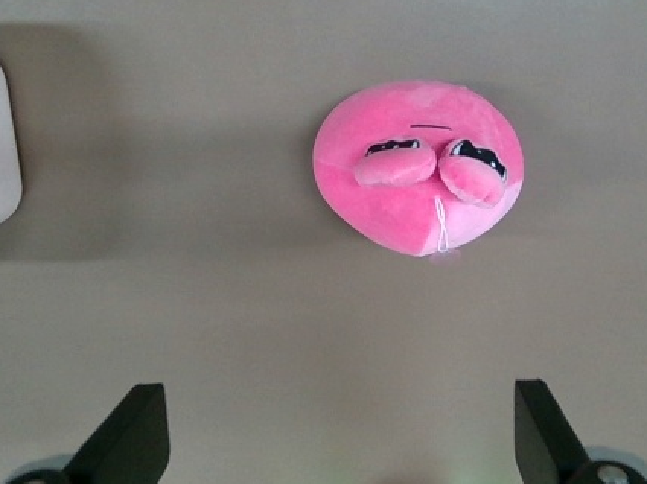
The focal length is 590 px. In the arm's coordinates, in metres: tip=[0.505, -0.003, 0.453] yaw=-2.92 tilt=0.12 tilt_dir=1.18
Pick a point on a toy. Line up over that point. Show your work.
Toy: at (417, 163)
Spot straight below the gripper: (387, 178)
Error right in the image ≈ 0.022 m
Error up in the image ≈ 0.011 m
Image right, in the arm's axes = (cos(yaw), sin(yaw)) = (cos(-2.92), sin(-2.92)) = (-0.976, -0.220)
Image up, in the arm's axes = (-sin(yaw), cos(yaw)) = (0.220, -0.976)
Move = error right * image right + error up * image up = 0.022 * (-0.976, -0.220) + 0.011 * (0.220, -0.976) = (-0.019, -0.016) m
Target = tip + move = (0.505, -0.003) + (-0.019, -0.016) = (0.486, -0.019) m
Length of the move = sqrt((-0.019)^2 + (-0.016)^2) = 0.025 m
Already lined up (within 0.02 m)? 0.025 >= 0.02, so no
